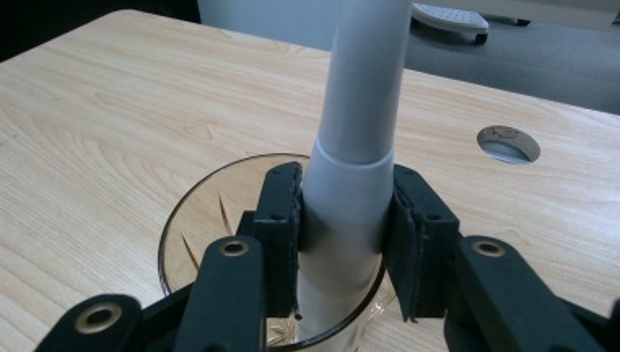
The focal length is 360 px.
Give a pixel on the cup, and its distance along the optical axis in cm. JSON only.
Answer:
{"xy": [200, 196], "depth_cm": 13.7}

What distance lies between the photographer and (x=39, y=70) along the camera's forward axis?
400 mm

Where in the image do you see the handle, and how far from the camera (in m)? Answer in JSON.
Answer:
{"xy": [366, 80], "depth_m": 0.069}

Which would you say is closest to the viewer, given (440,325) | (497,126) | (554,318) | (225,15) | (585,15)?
(554,318)

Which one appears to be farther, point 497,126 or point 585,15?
point 585,15

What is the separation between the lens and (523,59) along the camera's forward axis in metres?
1.458

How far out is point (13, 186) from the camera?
0.275 m

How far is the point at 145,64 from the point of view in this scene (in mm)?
403

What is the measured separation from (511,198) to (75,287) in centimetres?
29.8

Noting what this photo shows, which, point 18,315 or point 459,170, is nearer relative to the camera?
point 18,315

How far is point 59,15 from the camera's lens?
112.7 cm

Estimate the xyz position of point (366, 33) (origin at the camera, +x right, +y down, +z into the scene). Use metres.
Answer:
(0.011, -0.026, 0.065)

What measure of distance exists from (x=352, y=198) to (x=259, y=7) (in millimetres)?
1525

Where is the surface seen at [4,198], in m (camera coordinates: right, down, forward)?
(-0.233, 0.017, 0.267)

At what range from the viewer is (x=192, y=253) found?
0.128 metres

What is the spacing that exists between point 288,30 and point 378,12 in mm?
1490

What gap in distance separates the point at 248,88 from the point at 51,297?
0.240m

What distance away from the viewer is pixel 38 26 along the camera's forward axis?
3.585ft

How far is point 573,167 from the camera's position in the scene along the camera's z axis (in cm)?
27.7
